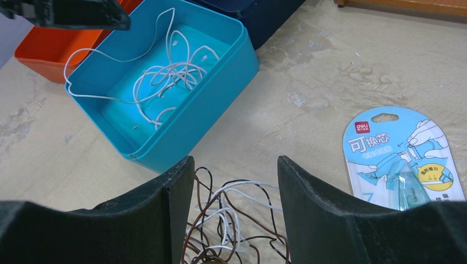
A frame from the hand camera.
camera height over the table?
8.9 inches
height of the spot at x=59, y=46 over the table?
0.6 inches
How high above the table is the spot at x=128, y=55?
0.9 inches
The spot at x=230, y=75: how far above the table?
1.4 inches
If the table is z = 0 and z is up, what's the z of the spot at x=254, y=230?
0.0 inches
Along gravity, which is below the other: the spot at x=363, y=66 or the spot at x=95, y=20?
The spot at x=363, y=66
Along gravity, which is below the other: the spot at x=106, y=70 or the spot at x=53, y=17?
The spot at x=106, y=70
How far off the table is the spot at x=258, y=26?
1.2 inches
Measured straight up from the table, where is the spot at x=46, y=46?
1.2 inches
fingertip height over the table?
3.6 inches
